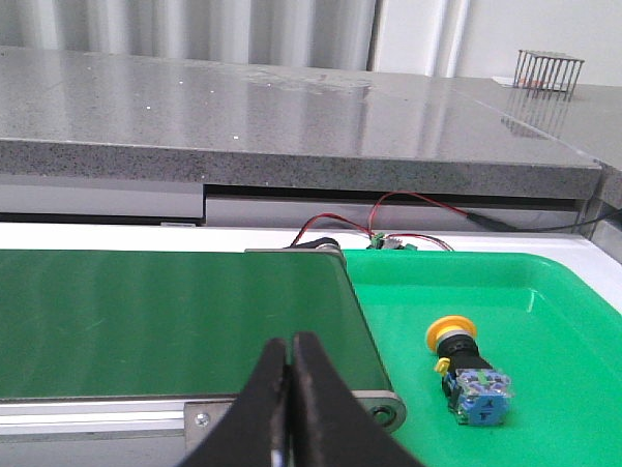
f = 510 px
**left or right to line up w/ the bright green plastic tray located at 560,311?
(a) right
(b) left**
(a) right

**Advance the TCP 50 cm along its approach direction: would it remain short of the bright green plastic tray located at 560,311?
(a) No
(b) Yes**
(a) No

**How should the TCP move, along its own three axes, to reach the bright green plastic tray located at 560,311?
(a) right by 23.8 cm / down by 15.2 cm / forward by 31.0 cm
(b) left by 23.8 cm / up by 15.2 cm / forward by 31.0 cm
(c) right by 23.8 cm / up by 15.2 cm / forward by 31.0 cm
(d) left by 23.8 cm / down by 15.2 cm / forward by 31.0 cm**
(a) right by 23.8 cm / down by 15.2 cm / forward by 31.0 cm

